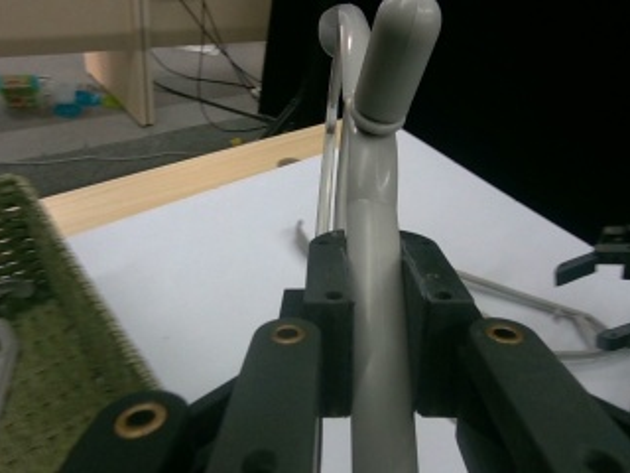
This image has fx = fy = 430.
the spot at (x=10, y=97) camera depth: 170.4 cm
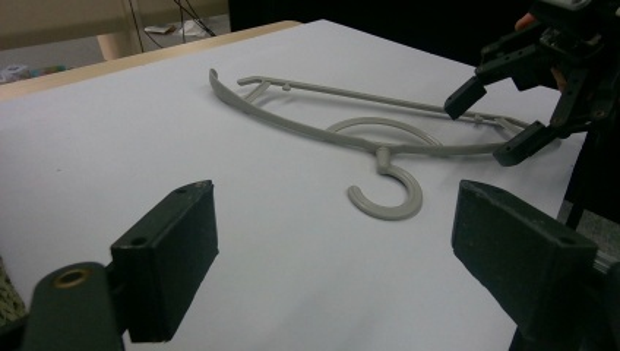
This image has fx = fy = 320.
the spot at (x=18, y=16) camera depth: 122.9 cm
